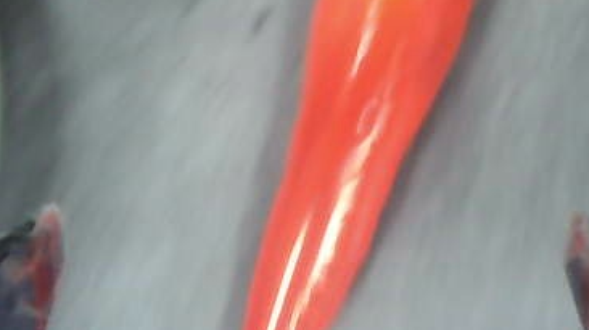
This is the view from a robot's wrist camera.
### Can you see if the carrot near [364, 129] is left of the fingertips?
no

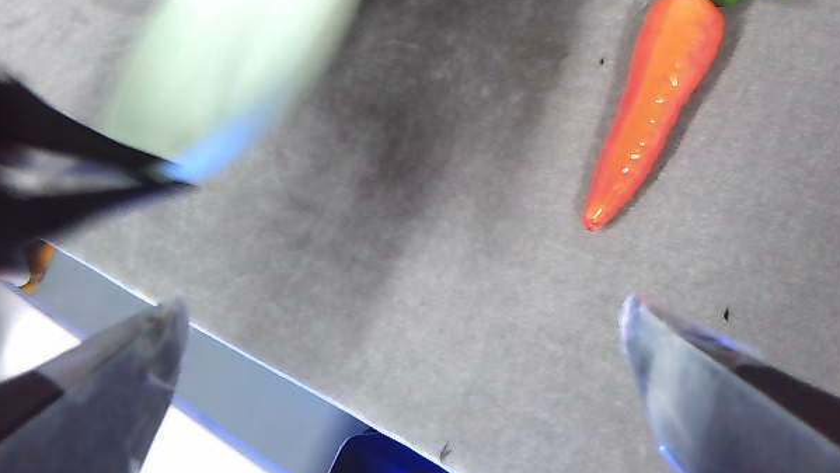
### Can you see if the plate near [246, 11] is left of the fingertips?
yes

